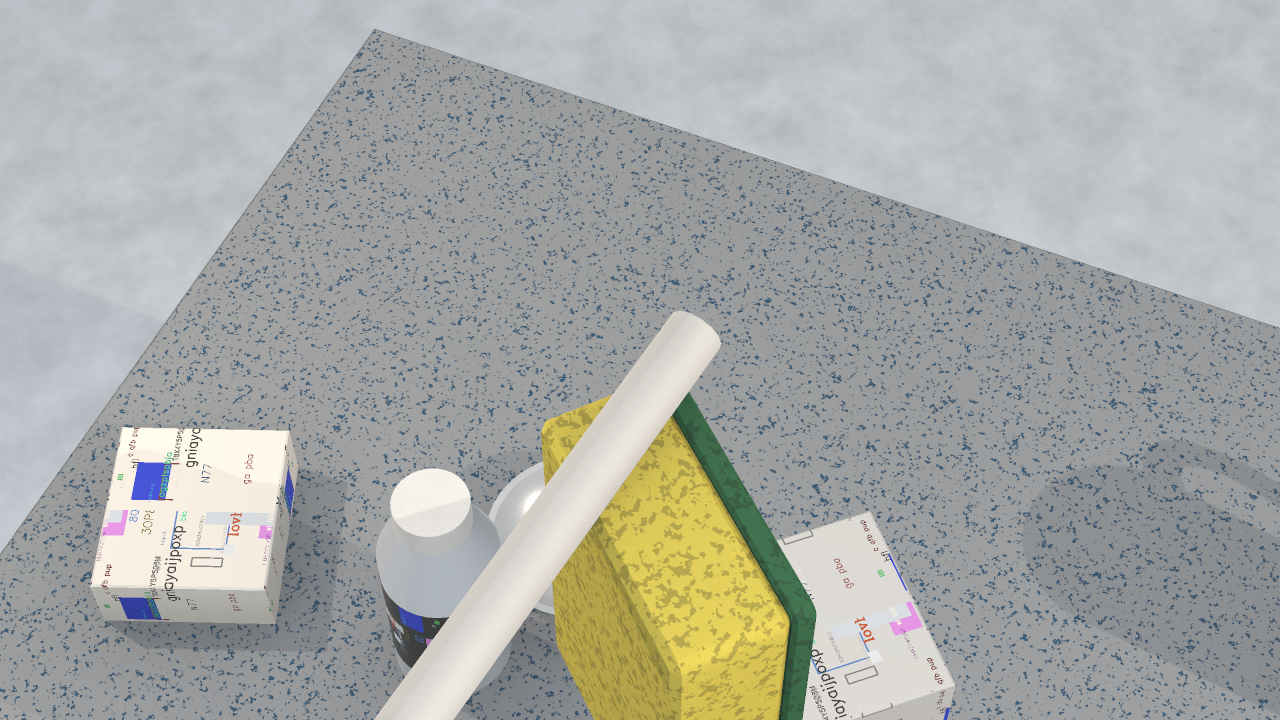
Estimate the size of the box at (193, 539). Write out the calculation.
Actual size: about 8.3 cm
Edges: (191, 621), (196, 429)
Size in the image = sqrt((196 - 191)^2 + (621 - 429)^2) = 192 px
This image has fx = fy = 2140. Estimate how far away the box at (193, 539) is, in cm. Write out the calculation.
Distance = focal length * actual size / size in the image = 2140 * 8.3 / 192 = 92.5 cm
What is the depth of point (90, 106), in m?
2.323
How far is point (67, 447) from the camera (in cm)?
206.7
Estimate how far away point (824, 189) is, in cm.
103.2
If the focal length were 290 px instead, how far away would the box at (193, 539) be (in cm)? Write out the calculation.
Distance = focal length * actual size / size in the image = 290 * 8.3 / 192 = 12.5 cm
